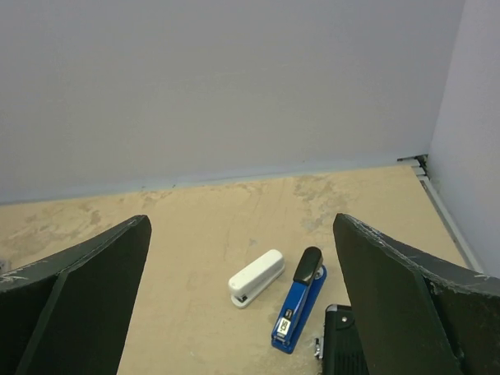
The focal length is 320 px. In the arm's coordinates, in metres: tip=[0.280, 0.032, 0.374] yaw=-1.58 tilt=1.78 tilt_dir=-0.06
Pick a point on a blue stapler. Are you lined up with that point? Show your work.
Blue stapler: pixel (311, 272)
Spot straight below the gripper: below the picture
Offset right in the picture ≈ 0.043 m
Offset up in the picture ≈ 0.184 m
Picture right, in the arm's axes = (cos(yaw), sin(yaw)) = (cos(-1.58), sin(-1.58)) = (-0.009, -1.000)
Picture up, in the arm's axes = (-sin(yaw), cos(yaw)) = (1.000, -0.009)
Move = offset right × picture right + offset up × picture up = 0.043 × (-0.009, -1.000) + 0.184 × (1.000, -0.009) = (0.184, -0.045) m
New position = tip + move = (0.280, 0.032) + (0.184, -0.045) = (0.464, -0.013) m
Length of the move = √(0.184² + (-0.045)²) = 0.189 m
Lined up (within 0.02 m)? 0.189 ≥ 0.02, so no
